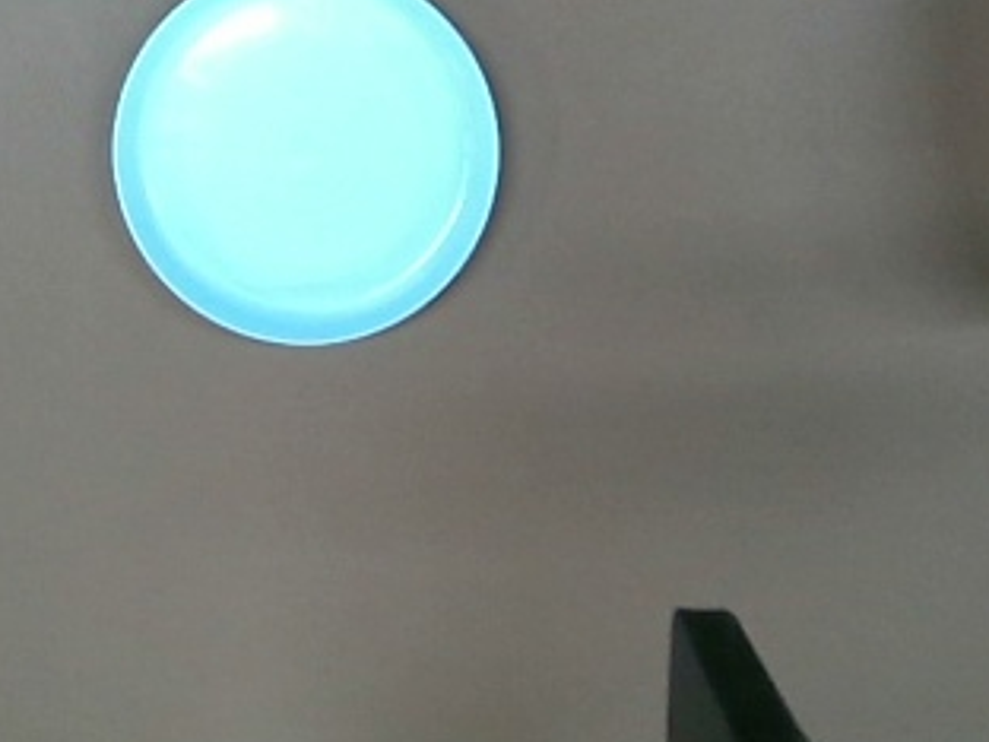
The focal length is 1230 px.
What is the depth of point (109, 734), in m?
0.64
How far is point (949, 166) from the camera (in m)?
0.61
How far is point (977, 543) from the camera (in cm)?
62.8
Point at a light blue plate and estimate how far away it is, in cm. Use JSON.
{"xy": [305, 134], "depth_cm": 60.6}
